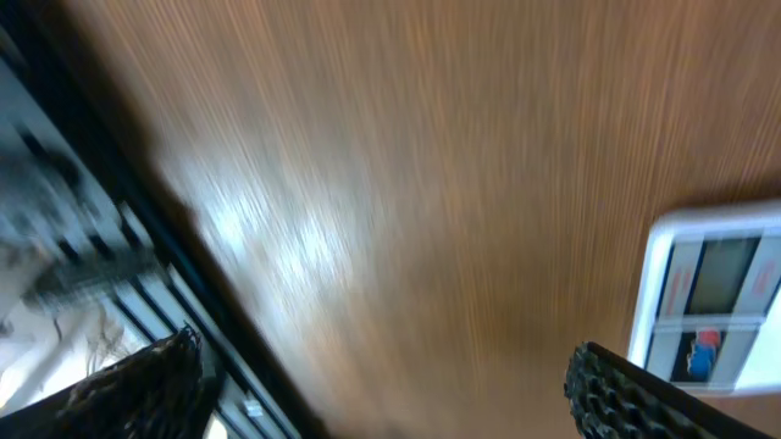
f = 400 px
From fingertips to the scale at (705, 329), what's the distance? (Unit: inches) Round it. Answer in JSON.
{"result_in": 10}
